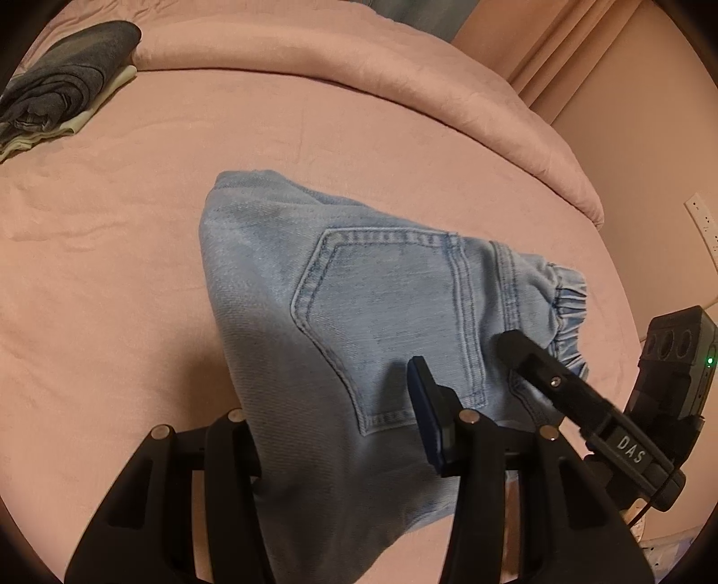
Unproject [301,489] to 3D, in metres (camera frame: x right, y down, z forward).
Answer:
(-0.019, 0.065, 0.077)

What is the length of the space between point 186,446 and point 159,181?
0.212 m

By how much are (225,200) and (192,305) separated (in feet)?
0.224

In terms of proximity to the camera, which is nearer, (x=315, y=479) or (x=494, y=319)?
(x=315, y=479)

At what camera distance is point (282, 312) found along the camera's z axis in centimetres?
11.0

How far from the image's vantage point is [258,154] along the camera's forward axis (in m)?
0.222

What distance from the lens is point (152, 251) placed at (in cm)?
14.9

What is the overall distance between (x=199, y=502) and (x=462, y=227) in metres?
0.326

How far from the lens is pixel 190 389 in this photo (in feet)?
0.414

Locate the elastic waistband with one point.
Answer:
(570, 310)

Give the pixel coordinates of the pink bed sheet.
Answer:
(112,270)

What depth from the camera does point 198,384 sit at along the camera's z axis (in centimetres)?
12.9

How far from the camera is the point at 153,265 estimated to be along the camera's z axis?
0.480ft

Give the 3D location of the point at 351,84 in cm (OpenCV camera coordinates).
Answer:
(-1.0, -33.8, 34.4)

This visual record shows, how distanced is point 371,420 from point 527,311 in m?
0.103

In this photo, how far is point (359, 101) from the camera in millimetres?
338

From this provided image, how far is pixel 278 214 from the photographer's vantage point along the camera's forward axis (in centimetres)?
12.3

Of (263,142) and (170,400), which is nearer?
(170,400)

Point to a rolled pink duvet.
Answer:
(359, 59)

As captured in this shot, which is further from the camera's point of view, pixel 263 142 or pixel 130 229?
pixel 263 142
